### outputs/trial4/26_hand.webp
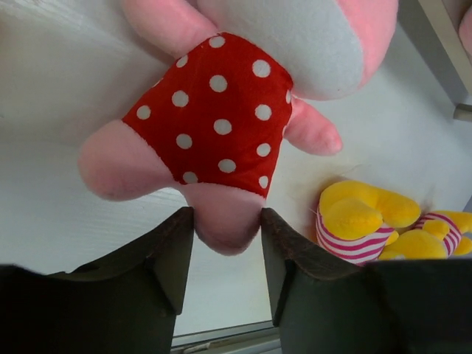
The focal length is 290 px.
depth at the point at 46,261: 17.9 centimetres
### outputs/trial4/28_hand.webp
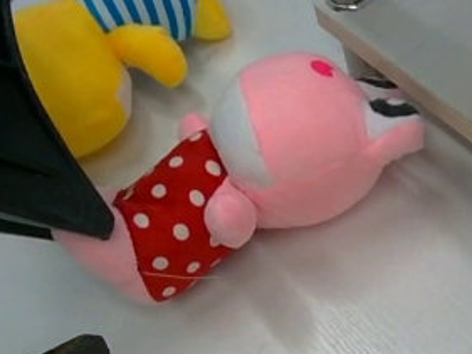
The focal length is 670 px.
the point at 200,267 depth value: 35.3 centimetres
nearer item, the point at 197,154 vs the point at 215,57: the point at 197,154
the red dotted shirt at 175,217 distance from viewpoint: 33.8 centimetres
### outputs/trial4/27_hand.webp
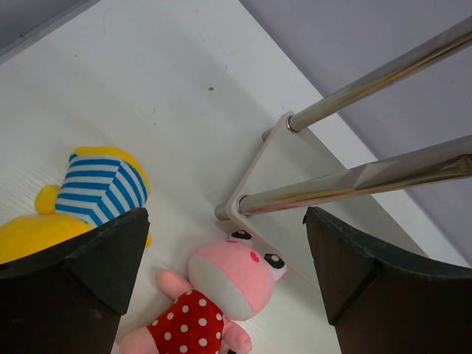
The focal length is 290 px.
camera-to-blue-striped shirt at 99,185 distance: 26.9 centimetres
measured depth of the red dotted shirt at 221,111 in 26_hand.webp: 13.3 centimetres
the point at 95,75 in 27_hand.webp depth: 36.6 centimetres
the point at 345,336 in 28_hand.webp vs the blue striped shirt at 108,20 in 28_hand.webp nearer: the point at 345,336 in 28_hand.webp
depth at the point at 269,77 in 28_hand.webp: 33.7 centimetres
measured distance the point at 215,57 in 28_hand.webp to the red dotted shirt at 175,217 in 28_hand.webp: 19.7 centimetres
